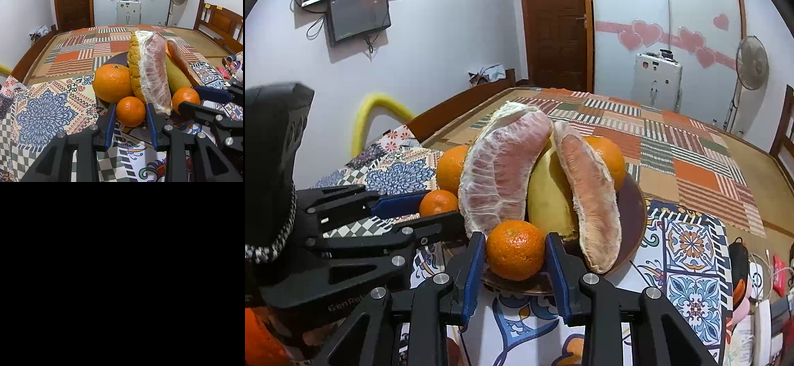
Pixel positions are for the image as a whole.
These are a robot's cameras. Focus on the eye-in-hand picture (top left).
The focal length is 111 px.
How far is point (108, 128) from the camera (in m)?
0.079
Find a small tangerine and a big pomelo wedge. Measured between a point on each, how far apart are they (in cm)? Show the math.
Small tangerine: pixel (130, 111), depth ≈ 10.7 cm
Big pomelo wedge: pixel (150, 73), depth ≈ 12.3 cm
Offset in the image plane ≈ 4.4 cm
Depth offset = 12.3 − 10.7 = 1.6 cm
Straight-line distance = √(offset in the image plane² + depth offset²) = √(4.4² + 1.6²) = 4.7 cm
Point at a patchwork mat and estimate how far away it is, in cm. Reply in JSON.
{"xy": [74, 56], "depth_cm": 62.2}
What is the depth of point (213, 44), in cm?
102.6
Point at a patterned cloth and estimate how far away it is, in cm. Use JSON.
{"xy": [42, 110], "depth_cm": 14.9}
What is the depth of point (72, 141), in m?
0.062
